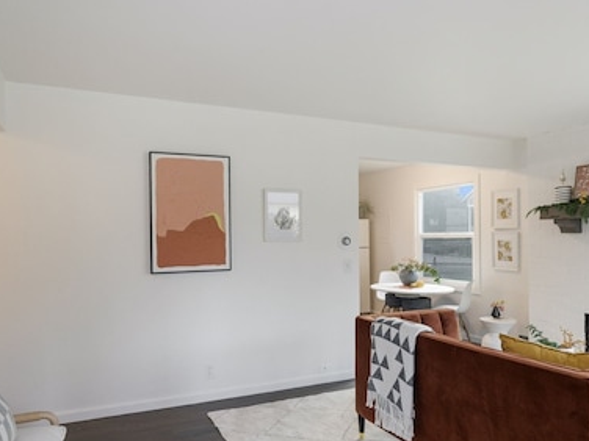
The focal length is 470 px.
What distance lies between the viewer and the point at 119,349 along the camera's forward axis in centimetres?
353

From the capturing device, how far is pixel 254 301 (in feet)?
13.2

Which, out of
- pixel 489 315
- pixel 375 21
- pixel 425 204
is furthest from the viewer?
pixel 425 204

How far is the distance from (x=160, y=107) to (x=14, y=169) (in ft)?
3.75

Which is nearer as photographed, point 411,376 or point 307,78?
point 411,376

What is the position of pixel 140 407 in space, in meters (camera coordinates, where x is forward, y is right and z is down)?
(3.57, -1.19, 1.45)

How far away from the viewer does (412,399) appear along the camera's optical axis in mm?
2521

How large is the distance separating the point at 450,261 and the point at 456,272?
0.19 metres

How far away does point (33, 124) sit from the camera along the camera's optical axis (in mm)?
3366

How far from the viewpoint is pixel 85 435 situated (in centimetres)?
316

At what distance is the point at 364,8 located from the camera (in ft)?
7.60

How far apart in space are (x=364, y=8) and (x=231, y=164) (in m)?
1.94

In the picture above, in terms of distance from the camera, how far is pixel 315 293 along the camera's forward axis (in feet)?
14.1

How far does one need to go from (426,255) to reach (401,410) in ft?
14.9

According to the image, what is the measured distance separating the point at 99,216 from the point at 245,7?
201cm

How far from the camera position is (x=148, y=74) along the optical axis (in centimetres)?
320

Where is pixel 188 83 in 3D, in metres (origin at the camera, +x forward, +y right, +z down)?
(3.37, -0.75, -0.97)

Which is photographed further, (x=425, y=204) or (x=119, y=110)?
(x=425, y=204)

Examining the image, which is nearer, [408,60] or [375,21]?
[375,21]

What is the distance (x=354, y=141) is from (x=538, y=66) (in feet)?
5.79

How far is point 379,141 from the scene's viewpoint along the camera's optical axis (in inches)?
183

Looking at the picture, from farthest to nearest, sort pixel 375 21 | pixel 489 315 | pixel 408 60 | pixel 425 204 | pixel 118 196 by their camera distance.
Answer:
pixel 425 204
pixel 489 315
pixel 118 196
pixel 408 60
pixel 375 21

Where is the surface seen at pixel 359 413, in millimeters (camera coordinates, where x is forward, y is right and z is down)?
(3053, 433, 1290)
